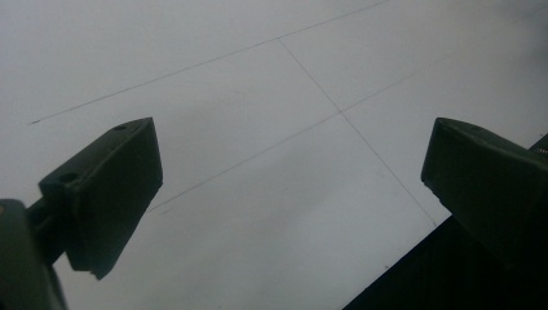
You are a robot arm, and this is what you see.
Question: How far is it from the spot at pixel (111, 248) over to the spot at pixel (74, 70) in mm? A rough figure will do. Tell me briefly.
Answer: approx 197 millimetres

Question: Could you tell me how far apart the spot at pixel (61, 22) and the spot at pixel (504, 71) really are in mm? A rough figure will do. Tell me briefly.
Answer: 410 millimetres

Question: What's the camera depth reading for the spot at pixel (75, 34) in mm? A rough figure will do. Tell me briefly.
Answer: Estimated at 222 millimetres.

